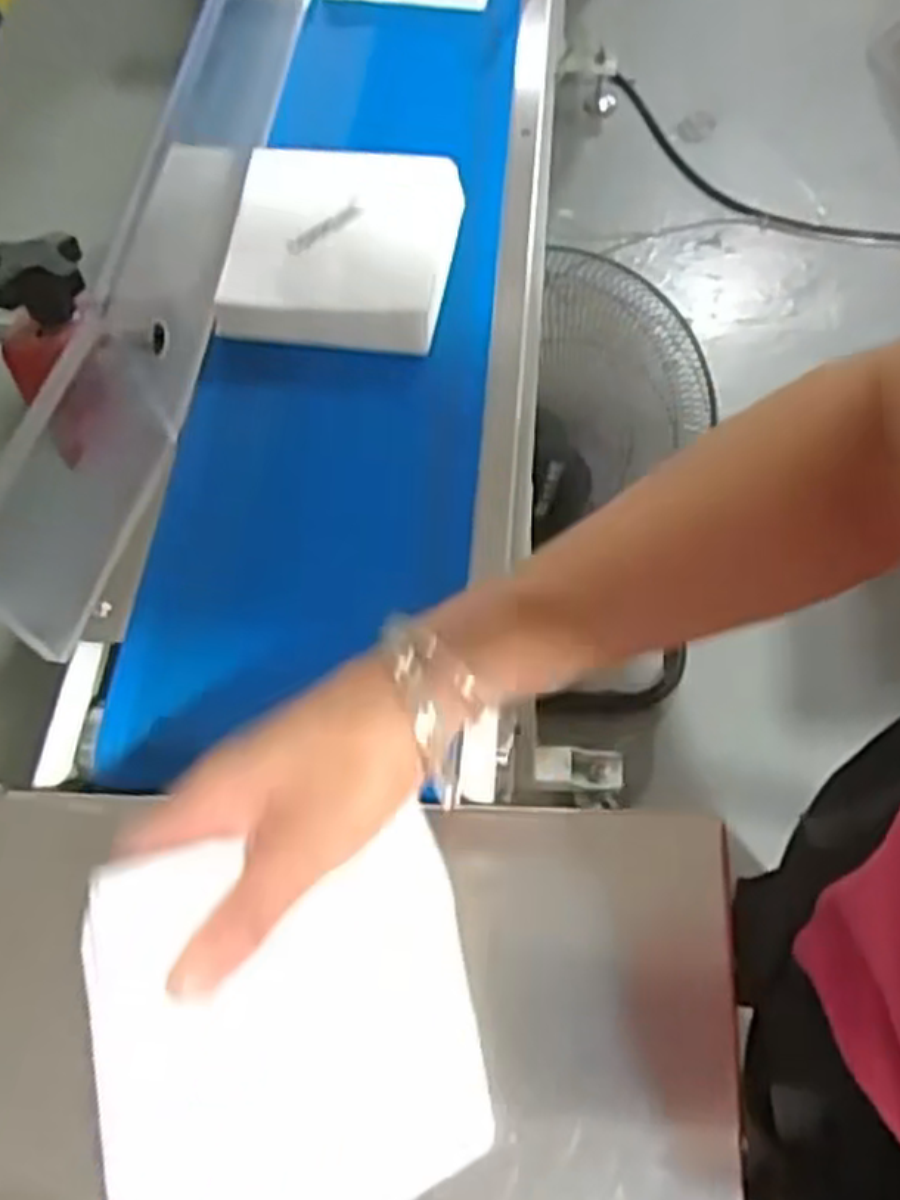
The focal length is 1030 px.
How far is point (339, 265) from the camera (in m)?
0.569
